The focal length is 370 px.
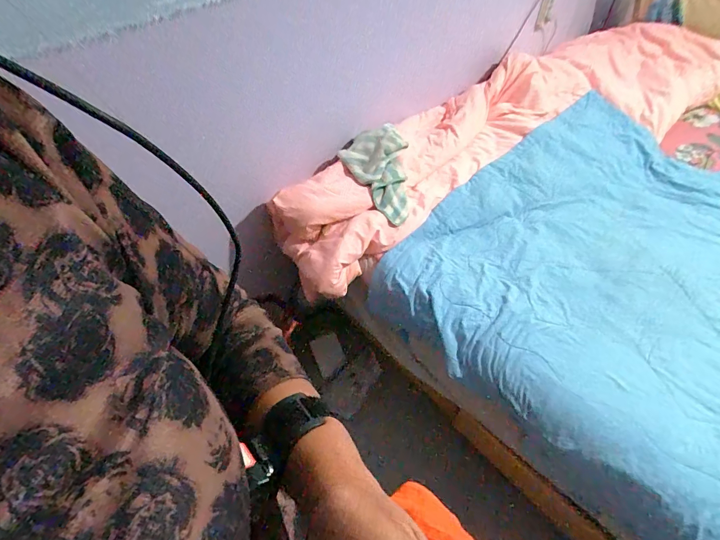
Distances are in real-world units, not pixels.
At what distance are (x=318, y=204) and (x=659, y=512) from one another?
99.5 centimetres

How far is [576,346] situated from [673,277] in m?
0.40

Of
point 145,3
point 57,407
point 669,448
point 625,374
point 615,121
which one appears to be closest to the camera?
point 57,407

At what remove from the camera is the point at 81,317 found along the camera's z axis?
156 millimetres

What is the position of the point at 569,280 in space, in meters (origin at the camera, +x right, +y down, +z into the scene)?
(0.579, 0.029, 1.016)

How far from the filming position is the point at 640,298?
38.46 inches

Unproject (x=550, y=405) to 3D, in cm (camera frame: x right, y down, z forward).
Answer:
(42.5, 30.2, 82.1)

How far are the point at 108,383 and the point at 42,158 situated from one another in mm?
105

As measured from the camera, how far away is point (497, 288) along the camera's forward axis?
1.00 metres

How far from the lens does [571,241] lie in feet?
3.70

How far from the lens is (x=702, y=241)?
44.58 inches

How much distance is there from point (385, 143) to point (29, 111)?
1.00 meters

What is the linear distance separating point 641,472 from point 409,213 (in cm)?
78.7

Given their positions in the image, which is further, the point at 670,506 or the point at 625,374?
the point at 625,374

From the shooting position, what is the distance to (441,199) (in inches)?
46.71

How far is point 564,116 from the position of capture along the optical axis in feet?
4.80

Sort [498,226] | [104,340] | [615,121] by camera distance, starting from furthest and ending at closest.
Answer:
[615,121]
[498,226]
[104,340]

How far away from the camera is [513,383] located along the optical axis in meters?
0.86

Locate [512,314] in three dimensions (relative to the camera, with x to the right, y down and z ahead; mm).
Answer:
(393, 115, 944)

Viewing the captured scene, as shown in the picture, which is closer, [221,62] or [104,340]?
[104,340]

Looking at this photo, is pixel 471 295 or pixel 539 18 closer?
pixel 471 295

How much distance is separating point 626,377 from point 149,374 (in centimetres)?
99.8

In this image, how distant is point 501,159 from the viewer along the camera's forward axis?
1257 millimetres
